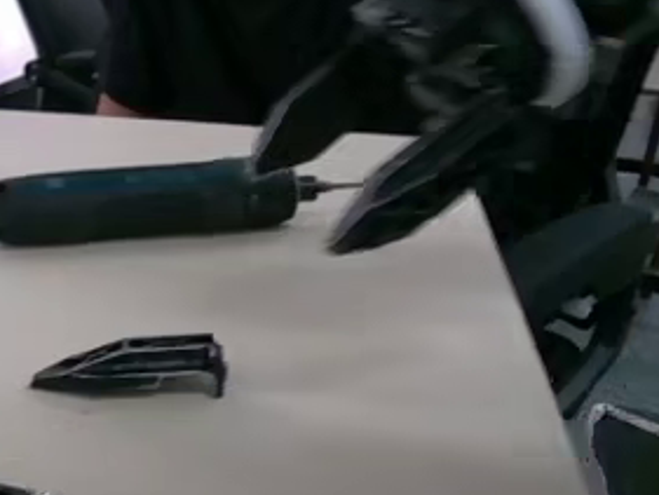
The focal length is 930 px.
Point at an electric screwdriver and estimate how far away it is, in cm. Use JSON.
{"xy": [69, 207], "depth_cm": 49.7}
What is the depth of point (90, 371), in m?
0.373
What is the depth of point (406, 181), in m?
0.347
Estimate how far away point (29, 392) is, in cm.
37.0
